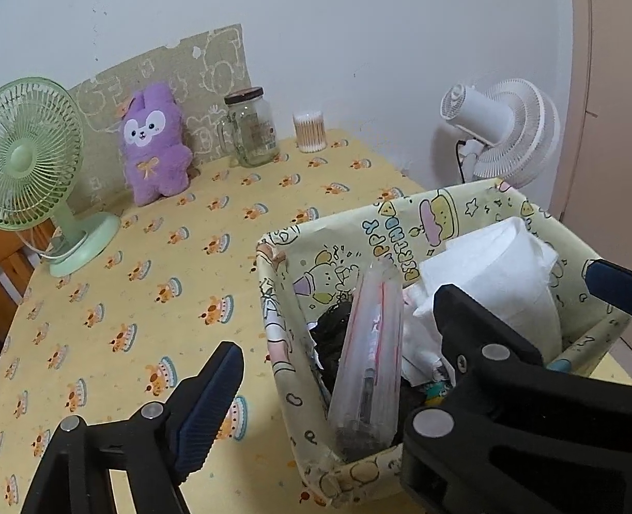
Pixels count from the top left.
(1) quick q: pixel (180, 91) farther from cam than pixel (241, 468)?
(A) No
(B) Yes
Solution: B
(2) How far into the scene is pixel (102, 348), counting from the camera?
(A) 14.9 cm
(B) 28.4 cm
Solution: B
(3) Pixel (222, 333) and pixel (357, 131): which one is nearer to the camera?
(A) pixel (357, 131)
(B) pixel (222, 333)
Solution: B
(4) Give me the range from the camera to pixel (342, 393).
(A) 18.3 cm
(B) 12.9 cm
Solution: B
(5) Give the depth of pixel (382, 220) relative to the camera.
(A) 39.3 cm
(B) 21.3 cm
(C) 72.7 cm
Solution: B
